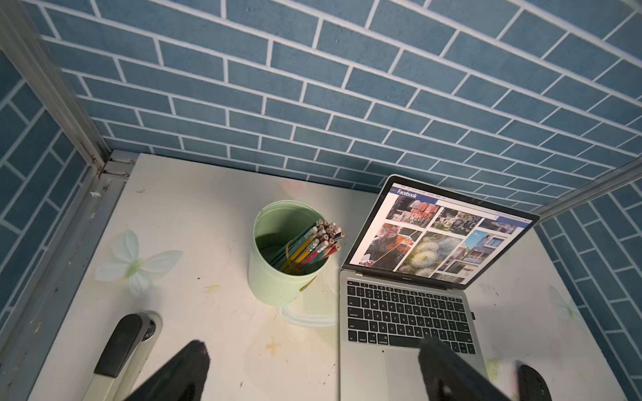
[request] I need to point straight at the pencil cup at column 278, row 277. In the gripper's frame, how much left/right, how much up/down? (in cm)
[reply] Left 4.4 cm; down 10.1 cm.
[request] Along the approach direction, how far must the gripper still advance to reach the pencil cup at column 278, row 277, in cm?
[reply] 15.1 cm.
